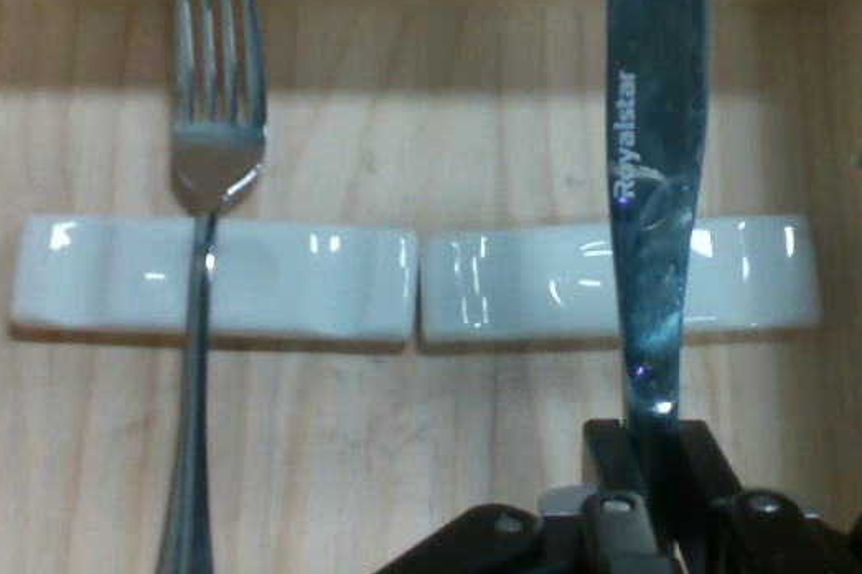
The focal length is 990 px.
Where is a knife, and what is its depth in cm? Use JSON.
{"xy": [653, 149], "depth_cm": 17.5}
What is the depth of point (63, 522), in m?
0.279
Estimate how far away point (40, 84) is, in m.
0.313
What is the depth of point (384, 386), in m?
0.289
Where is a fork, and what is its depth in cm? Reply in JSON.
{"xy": [210, 231], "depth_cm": 28.8}
